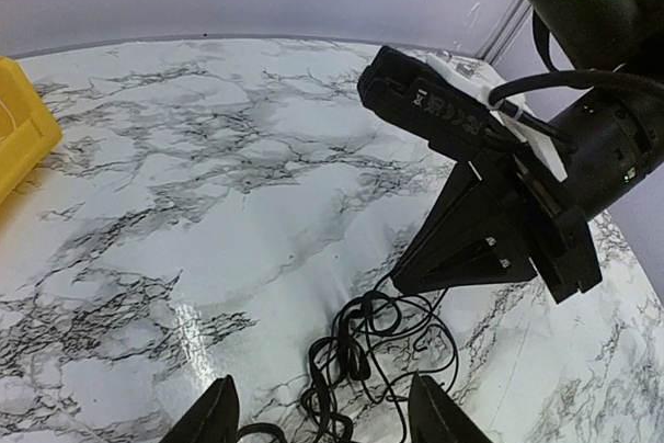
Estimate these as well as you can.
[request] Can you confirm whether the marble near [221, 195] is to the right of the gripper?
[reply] nope
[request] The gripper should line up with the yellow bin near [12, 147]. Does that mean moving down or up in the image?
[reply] up
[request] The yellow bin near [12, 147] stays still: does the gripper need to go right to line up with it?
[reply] nope
